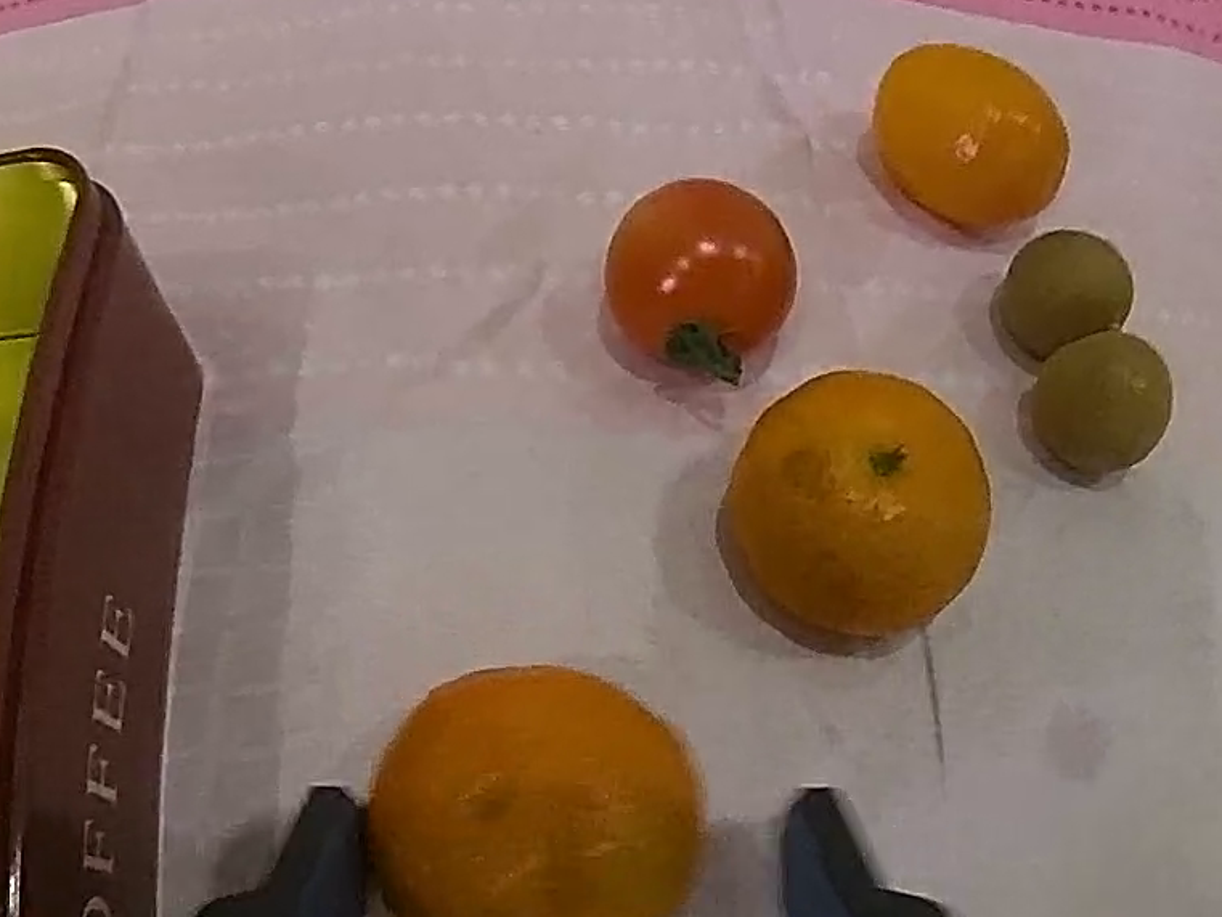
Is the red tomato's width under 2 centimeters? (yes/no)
no
